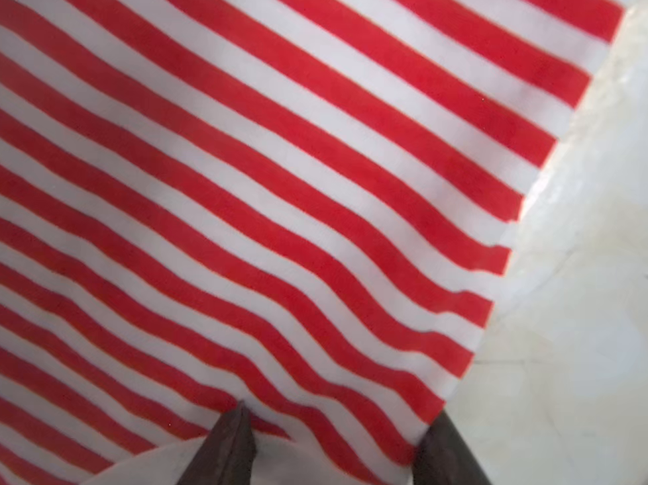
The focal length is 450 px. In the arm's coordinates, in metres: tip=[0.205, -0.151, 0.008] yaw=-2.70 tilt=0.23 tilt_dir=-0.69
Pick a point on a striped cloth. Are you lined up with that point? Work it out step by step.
Striped cloth: pixel (136, 84)
Going straight down, the gripper lands at: (319, 442)
Error right in the picture ≈ -0.034 m
Error up in the picture ≈ 0.069 m
Picture right, in the arm's axes = (cos(yaw), sin(yaw)) = (cos(-2.70), sin(-2.70)) = (-0.904, -0.427)
Picture up, in the arm's axes = (-sin(yaw), cos(yaw)) = (0.427, -0.904)
Move = error right × picture right + error up × picture up = -0.034 × (-0.904, -0.427) + 0.069 × (0.427, -0.904) = (0.060, -0.048) m
New position = tip + move = (0.205, -0.151) + (0.060, -0.048) = (0.265, -0.199) m
Distance to move = √(0.060² + (-0.048)²) = 0.077 m
Lined up (within 0.02 m)? 0.077 ≥ 0.02, so no
